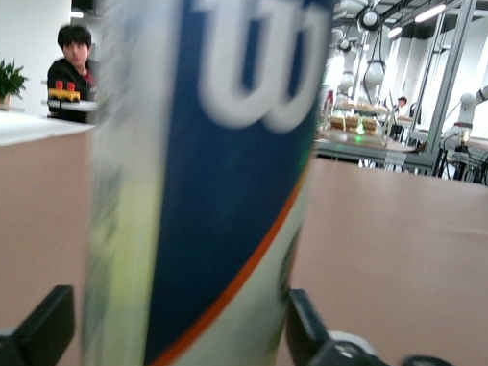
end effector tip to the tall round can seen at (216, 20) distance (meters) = 0.127
